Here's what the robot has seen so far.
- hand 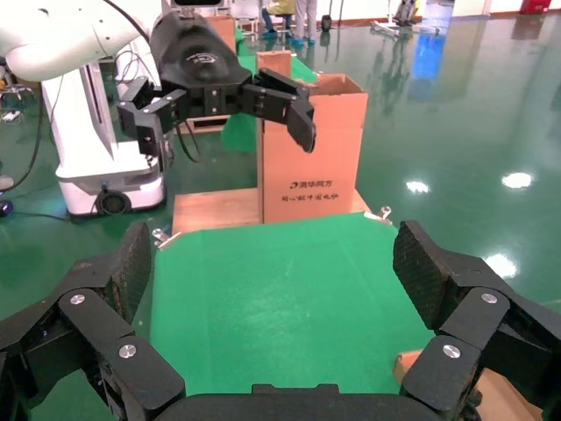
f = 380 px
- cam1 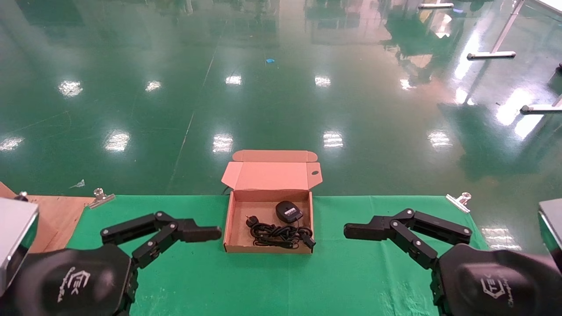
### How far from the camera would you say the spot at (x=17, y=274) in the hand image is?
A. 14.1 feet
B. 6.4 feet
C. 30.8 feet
B. 6.4 feet

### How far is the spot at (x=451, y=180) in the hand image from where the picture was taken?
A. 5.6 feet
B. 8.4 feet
B. 8.4 feet

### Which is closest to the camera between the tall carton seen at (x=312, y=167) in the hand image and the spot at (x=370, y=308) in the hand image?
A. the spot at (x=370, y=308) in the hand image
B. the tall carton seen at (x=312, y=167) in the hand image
A. the spot at (x=370, y=308) in the hand image

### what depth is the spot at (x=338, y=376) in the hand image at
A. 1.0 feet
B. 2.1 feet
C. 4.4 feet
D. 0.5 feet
B. 2.1 feet

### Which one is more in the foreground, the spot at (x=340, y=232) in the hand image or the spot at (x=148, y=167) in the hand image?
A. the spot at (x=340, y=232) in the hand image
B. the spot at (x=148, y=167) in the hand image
A. the spot at (x=340, y=232) in the hand image

